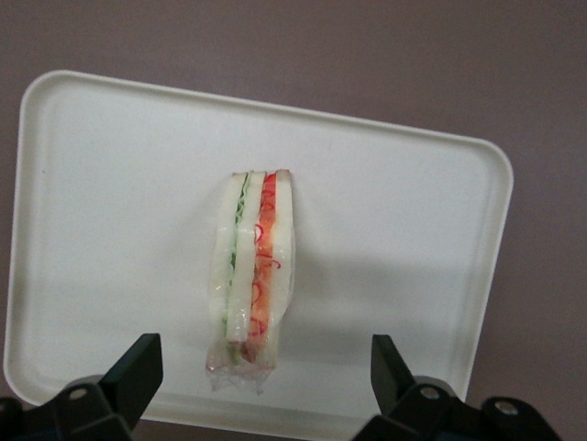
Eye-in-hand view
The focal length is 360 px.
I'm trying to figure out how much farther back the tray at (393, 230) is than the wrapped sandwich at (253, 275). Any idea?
3.0 inches
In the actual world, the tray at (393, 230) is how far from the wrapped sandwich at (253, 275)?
5.2 inches
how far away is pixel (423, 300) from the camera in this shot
11.7 inches
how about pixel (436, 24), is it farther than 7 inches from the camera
Yes
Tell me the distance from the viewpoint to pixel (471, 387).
12.1 inches
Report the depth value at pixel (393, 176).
11.2 inches
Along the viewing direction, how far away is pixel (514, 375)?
12.1 inches
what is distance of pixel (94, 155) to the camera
10.9 inches
